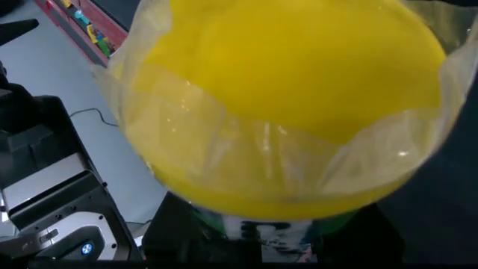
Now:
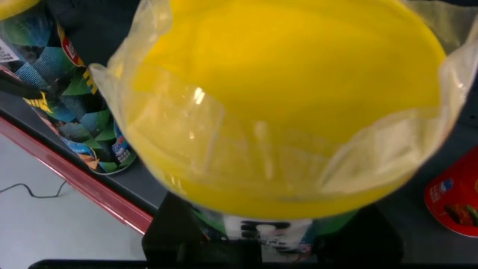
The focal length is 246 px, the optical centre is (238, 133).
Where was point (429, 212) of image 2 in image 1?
out of view
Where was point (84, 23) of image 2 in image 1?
out of view
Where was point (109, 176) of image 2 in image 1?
hidden
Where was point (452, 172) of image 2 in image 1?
out of view
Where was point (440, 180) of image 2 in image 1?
out of view
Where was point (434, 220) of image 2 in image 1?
out of view
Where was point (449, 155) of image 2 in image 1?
out of view
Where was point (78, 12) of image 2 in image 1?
out of view
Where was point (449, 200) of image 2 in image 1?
out of view
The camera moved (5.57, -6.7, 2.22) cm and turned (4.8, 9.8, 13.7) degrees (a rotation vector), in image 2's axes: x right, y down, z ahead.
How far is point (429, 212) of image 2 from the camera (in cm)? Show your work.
In image 1: out of view, so can't triangulate
Depth by eye ≈ 27.2 cm
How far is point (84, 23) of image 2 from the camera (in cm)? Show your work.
In image 1: out of view, so can't triangulate
Depth by eye ≈ 54.5 cm
